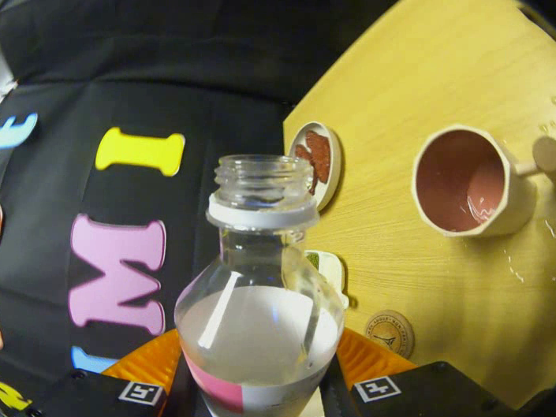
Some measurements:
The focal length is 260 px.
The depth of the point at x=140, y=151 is 71.9 cm.
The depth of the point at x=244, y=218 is 7.4 cm.
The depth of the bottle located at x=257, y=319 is 7.6 cm.
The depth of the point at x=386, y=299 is 31.3 cm.
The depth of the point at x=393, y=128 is 33.9 cm.
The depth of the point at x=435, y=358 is 20.4 cm.
